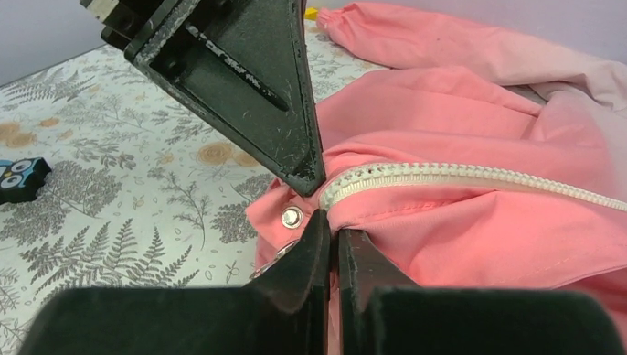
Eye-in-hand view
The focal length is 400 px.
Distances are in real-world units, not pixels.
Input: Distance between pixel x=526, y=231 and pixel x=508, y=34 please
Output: 0.45m
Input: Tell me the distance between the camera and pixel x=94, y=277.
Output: 0.32m
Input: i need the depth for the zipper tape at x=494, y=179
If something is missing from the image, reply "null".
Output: 0.13m
